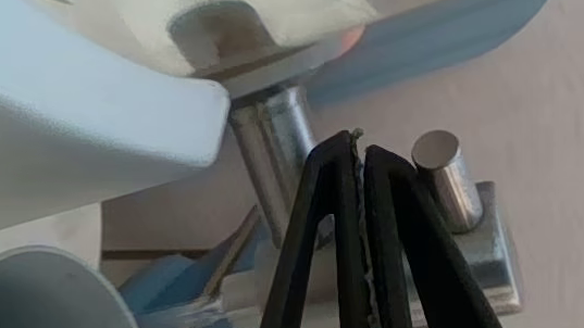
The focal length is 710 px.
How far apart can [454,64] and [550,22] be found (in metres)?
0.137

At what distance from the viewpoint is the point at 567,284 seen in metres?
1.042

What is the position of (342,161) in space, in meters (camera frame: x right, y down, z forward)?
(0.009, 0.000, 0.123)

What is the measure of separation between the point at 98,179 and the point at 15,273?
0.091m

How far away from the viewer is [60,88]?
0.080m

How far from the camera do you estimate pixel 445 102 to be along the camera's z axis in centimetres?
101.9

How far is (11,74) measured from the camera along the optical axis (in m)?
0.075

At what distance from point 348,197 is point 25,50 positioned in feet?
0.185

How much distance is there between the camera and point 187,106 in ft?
0.332

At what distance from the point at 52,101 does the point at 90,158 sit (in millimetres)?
14

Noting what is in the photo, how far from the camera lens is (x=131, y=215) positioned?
1300mm

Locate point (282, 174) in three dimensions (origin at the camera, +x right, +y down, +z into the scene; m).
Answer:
(-0.002, 0.002, 0.137)

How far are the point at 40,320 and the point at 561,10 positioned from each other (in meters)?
0.882

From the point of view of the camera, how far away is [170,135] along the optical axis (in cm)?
9.6

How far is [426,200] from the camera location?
11.6 cm

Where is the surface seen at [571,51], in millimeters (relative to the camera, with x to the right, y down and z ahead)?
(370, -149, 946)

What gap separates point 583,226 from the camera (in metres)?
1.009

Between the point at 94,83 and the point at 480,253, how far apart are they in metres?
0.069
